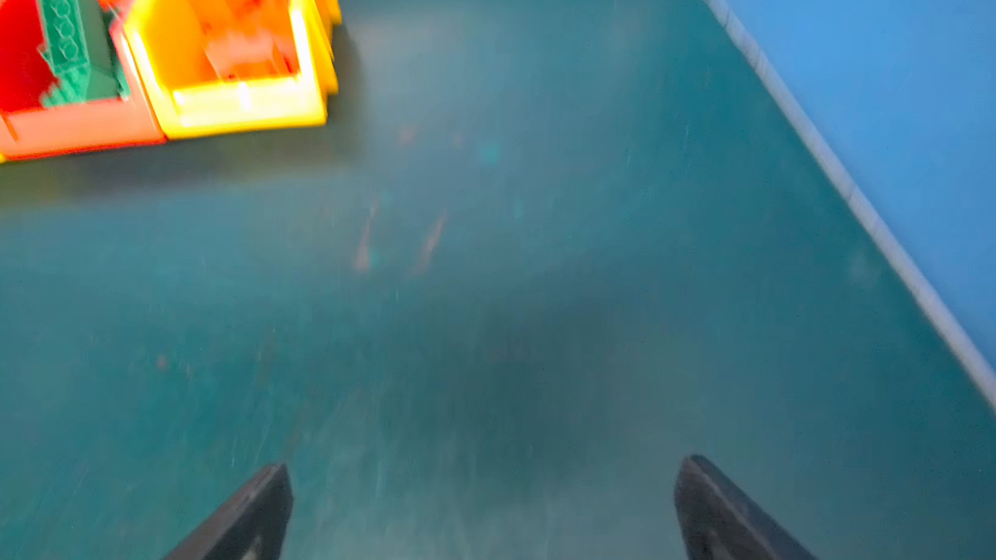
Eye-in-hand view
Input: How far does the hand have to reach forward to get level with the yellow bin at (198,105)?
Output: 252 millimeters.
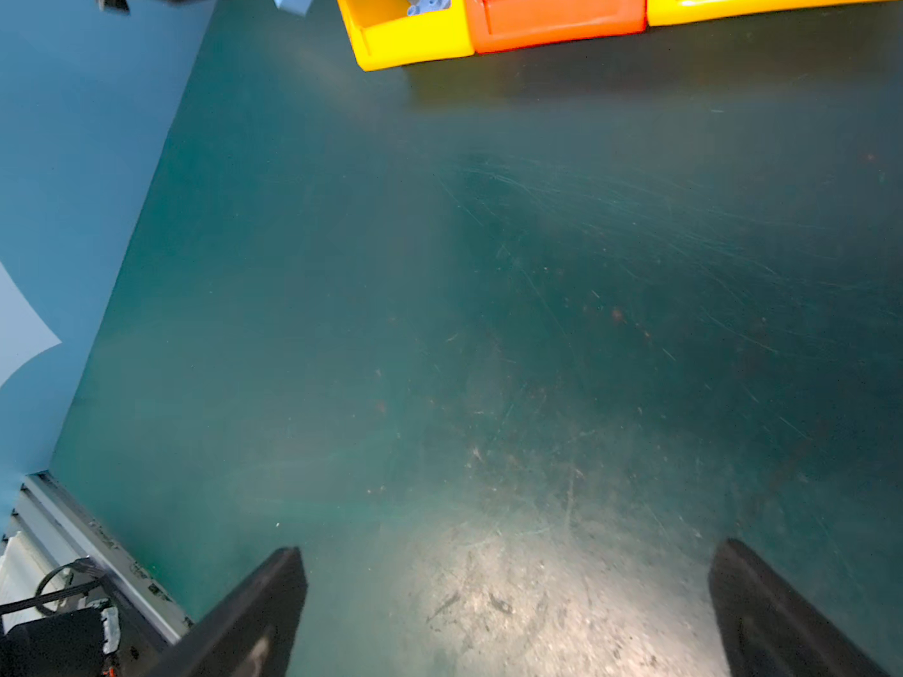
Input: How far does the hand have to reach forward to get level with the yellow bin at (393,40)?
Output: 328 millimeters.
